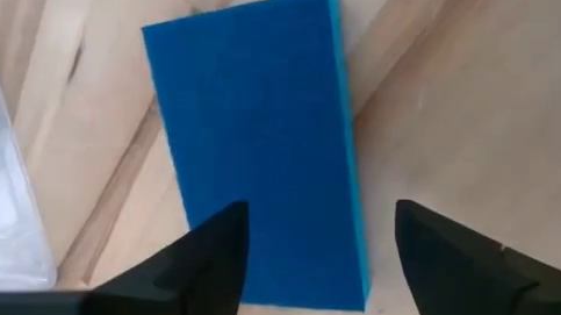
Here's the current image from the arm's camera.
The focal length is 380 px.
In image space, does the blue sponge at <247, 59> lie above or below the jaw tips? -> above
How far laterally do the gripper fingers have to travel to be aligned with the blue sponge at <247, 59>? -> left 23 millimetres
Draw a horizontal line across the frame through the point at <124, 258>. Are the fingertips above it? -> yes
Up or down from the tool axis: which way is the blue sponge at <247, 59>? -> up
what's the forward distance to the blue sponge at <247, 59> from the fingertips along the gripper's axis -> 21 millimetres
